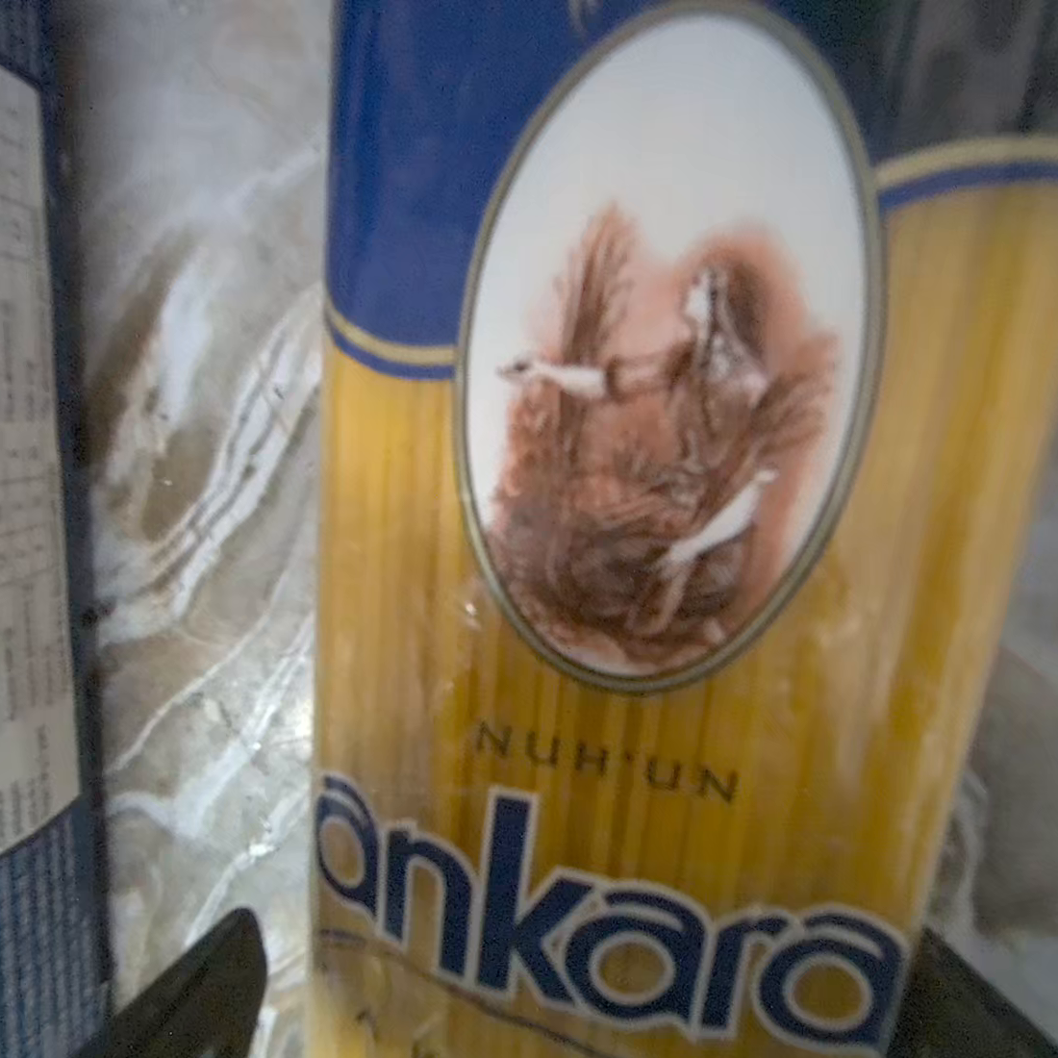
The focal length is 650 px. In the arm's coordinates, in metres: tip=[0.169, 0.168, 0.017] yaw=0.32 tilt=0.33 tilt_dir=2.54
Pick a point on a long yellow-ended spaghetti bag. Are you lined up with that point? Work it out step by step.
Long yellow-ended spaghetti bag: at (717, 246)
Spot straight below the gripper: (569, 942)
Gap right in the picture ≈ 0.017 m
Gap up in the picture ≈ 0.083 m
Picture right, in the arm's axes = (cos(yaw), sin(yaw)) = (cos(0.32), sin(0.32)) = (0.949, 0.315)
Picture up, in the arm's axes = (-sin(yaw), cos(yaw)) = (-0.315, 0.949)
Move = gap right × picture right + gap up × picture up = 0.017 × (0.949, 0.315) + 0.083 × (-0.315, 0.949) = (-0.010, 0.084) m
New position = tip + move = (0.169, 0.168) + (-0.010, 0.084) = (0.159, 0.252) m
Length of the move = √((-0.010)² + 0.084²) = 0.085 m
Lined up (within 0.02 m)? 0.085 ≥ 0.02, so no
